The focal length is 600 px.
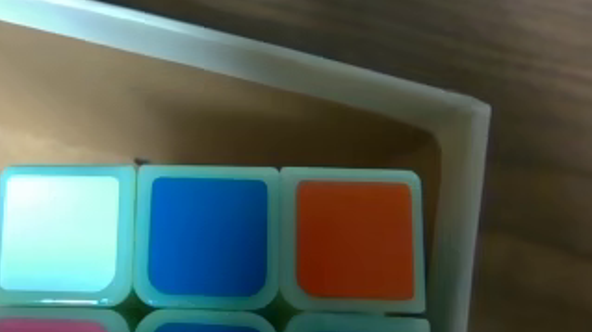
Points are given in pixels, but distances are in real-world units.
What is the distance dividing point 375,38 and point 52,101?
0.409 feet

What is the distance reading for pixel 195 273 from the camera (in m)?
0.073

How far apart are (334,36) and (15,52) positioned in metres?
0.131

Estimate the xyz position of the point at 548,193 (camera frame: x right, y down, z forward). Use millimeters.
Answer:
(87, 10, 227)

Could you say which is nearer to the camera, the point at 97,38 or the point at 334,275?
the point at 334,275

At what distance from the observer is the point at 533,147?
0.755ft

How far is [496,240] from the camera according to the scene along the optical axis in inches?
8.60

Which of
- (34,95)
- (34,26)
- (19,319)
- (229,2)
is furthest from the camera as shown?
(229,2)

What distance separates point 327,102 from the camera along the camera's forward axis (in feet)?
0.351

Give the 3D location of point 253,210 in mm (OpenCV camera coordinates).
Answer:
(-6, 6, 76)

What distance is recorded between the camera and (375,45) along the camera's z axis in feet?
0.737

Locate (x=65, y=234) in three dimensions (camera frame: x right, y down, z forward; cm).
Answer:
(-2.9, 0.9, 7.2)

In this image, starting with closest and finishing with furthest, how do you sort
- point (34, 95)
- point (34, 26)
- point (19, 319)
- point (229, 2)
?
point (19, 319), point (34, 26), point (34, 95), point (229, 2)

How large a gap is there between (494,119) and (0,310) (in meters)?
0.195

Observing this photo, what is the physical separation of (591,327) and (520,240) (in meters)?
0.037

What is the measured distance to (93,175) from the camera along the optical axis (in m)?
0.074

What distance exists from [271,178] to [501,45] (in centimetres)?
18.3

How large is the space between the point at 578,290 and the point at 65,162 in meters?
0.178

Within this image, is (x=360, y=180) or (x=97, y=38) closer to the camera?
(x=360, y=180)

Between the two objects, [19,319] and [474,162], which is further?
[474,162]

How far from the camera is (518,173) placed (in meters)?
0.226

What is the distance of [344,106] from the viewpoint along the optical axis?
0.106m

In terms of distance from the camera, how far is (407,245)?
0.256 feet
